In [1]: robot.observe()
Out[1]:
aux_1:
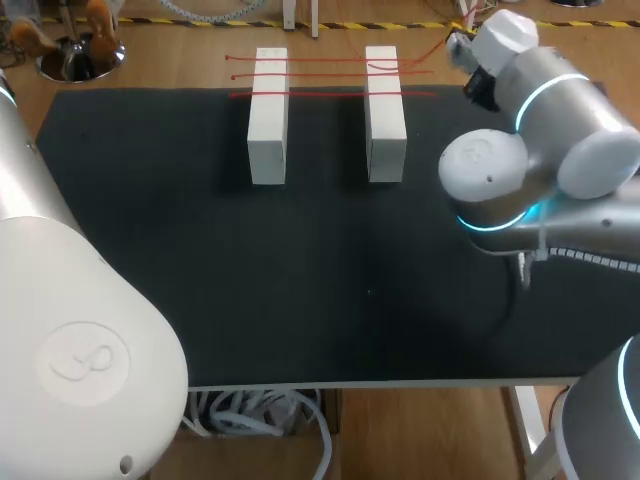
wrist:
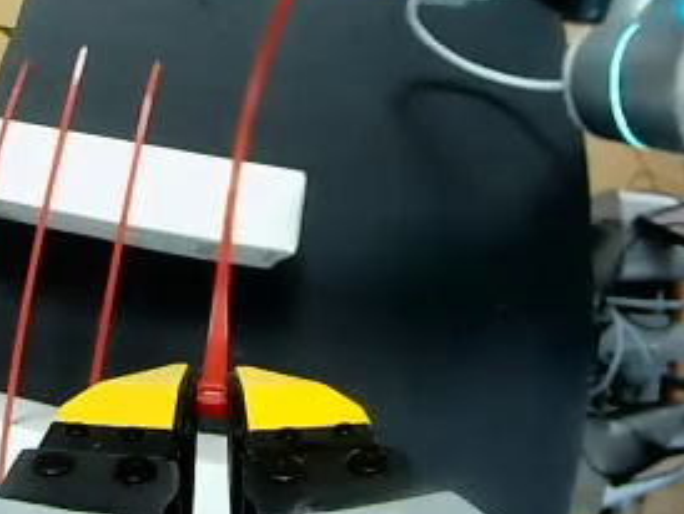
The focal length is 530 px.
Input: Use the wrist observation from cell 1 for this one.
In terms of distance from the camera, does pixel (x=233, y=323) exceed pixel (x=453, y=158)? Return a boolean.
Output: false
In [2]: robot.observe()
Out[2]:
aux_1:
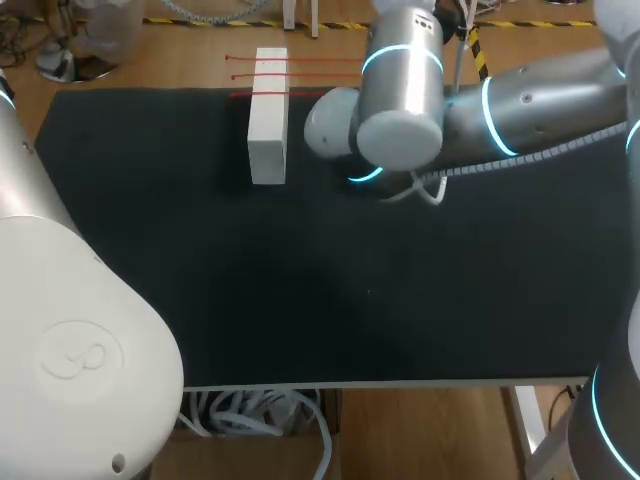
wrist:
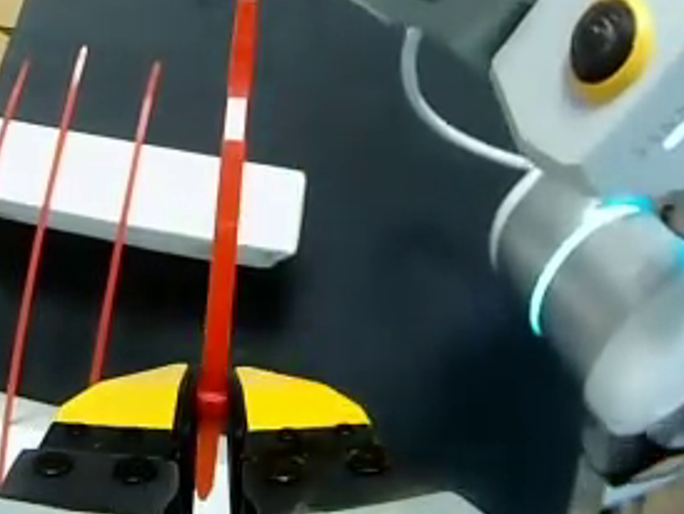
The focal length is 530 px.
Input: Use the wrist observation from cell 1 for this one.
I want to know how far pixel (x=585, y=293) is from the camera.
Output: 23.4 in
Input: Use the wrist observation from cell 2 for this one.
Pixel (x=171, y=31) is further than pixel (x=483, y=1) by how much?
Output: 13.4 in
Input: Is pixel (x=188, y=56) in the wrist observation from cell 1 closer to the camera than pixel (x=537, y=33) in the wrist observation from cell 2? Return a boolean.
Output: false
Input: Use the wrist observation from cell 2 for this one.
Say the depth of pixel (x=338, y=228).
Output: 20.1 in
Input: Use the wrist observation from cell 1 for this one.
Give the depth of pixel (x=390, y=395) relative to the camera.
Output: 19.8 in
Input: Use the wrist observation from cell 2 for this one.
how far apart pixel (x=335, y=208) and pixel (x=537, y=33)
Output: 15.1 in
